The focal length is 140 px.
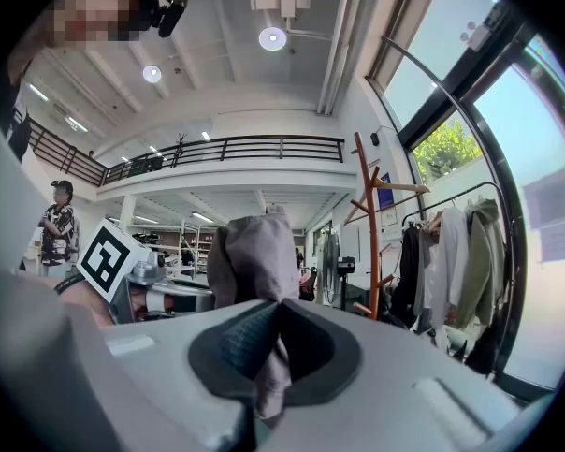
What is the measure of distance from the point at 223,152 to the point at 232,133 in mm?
676

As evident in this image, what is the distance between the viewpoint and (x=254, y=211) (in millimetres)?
4398

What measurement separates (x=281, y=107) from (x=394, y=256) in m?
4.11

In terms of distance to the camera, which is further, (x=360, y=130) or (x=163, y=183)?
(x=163, y=183)

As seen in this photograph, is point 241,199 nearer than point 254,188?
No

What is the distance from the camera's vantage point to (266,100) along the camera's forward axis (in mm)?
2903

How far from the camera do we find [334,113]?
9.947ft

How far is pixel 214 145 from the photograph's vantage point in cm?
279.6

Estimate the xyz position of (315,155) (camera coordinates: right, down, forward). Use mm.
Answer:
(691, -1463, 2735)

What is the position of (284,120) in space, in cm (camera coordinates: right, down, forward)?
(6.3, -262.1, 303.8)

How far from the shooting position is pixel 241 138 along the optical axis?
109.46 inches

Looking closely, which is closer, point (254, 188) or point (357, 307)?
point (357, 307)

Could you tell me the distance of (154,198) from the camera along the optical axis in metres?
3.41

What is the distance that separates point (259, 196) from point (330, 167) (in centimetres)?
163.8

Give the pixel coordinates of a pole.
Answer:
(371, 228)

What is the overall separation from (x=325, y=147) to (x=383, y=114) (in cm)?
138.5

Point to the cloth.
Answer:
(253,266)

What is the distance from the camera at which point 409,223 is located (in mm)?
1035

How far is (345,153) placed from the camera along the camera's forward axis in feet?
8.96
